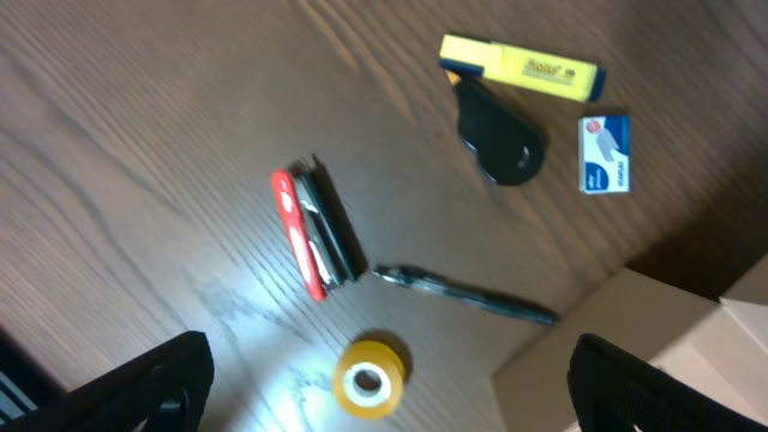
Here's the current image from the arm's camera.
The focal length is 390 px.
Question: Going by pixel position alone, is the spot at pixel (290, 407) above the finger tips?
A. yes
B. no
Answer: B.

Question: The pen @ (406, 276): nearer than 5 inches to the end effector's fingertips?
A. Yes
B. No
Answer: B.

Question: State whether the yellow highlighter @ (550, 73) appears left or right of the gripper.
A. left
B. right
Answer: B.

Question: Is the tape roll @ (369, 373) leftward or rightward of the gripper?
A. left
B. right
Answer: A.

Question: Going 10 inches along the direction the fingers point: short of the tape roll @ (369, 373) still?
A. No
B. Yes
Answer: A.

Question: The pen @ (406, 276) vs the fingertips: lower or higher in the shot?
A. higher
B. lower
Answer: A.

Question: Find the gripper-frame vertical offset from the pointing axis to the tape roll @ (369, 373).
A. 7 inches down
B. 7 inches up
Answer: A.

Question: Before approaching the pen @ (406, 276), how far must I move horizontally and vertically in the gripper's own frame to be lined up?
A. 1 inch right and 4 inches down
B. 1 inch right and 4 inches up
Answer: A.

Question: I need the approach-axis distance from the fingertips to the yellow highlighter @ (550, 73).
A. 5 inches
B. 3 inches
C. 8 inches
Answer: C.

